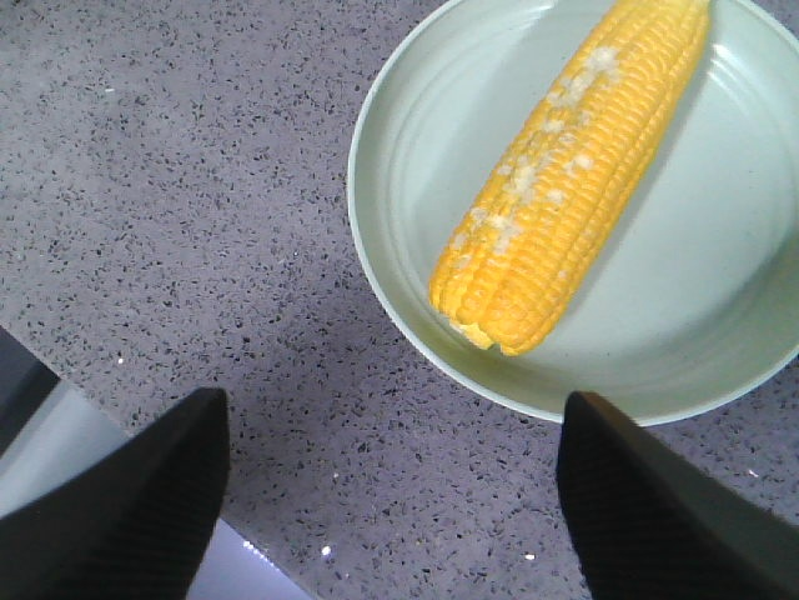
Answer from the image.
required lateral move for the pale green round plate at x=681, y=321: Right
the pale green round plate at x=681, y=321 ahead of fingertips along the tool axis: 11.5 cm
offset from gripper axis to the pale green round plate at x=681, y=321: Right by 10.8 cm, down by 3.0 cm
